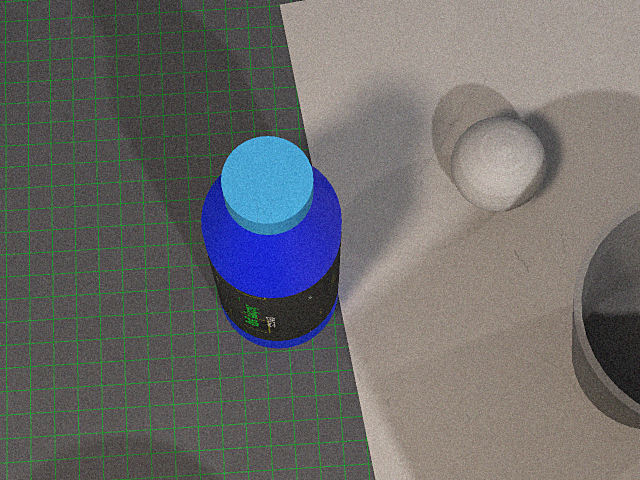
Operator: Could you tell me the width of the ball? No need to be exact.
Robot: 4 centimetres
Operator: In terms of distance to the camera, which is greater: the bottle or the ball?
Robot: the ball
